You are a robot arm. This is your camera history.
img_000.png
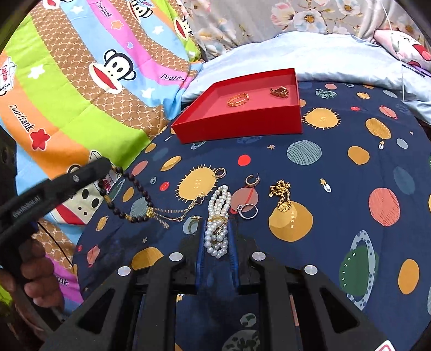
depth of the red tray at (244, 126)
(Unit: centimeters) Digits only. 26.5
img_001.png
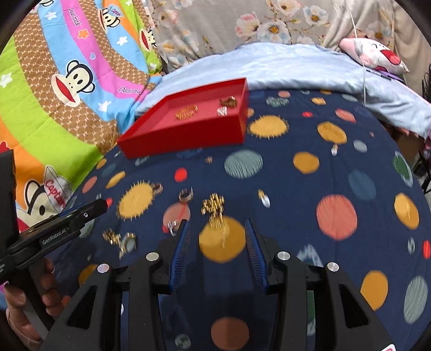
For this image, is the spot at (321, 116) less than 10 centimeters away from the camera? No.
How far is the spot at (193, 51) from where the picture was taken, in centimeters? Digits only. 98.2
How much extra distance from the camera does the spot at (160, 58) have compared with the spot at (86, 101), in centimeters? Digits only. 46.7
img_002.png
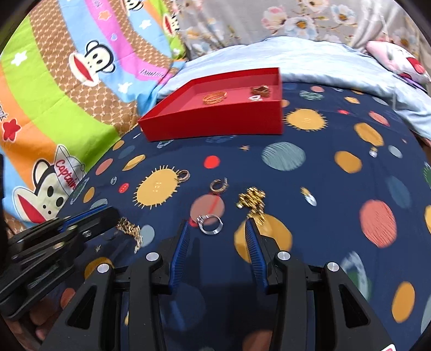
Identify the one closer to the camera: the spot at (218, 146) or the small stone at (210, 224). small stone at (210, 224)
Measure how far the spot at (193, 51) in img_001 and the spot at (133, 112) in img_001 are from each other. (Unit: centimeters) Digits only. 83.8
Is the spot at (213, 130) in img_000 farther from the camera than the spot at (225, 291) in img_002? Yes.
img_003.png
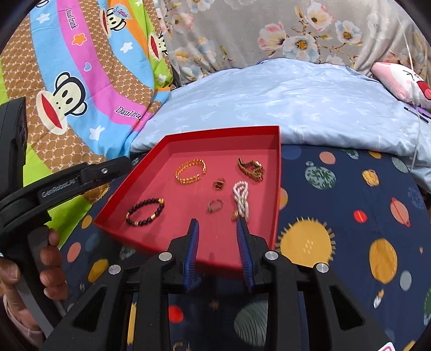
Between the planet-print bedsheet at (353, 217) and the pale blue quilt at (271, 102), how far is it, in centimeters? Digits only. 35.2
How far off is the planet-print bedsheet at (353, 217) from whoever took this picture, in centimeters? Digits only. 15.6
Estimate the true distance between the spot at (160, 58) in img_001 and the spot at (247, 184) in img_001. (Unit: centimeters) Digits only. 115.5
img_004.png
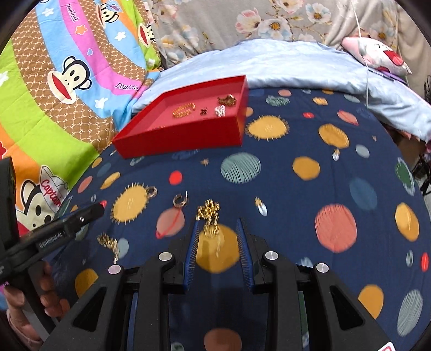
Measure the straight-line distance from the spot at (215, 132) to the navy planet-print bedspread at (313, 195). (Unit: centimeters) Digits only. 14.6
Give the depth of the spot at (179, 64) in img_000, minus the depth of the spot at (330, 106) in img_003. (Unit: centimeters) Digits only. 33.2
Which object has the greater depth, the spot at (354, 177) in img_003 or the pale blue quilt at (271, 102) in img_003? pale blue quilt at (271, 102) in img_003
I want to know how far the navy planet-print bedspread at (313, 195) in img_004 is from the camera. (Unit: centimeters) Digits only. 15.4
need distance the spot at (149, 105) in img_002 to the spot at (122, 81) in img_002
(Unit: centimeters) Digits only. 19.1
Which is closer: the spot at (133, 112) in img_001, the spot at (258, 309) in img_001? spot at (258, 309) in img_001
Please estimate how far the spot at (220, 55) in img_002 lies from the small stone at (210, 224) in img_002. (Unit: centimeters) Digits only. 99.7
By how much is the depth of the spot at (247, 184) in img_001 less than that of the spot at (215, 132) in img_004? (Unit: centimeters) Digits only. 3.5
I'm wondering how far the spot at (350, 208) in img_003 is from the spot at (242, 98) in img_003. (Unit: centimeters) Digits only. 43.1
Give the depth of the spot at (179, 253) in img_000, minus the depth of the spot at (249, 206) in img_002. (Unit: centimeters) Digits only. -7.3
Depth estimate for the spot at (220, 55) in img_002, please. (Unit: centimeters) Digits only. 81.2
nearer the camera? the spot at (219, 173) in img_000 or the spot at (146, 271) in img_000 spot at (146, 271) in img_000
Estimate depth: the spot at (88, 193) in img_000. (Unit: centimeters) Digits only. 34.4
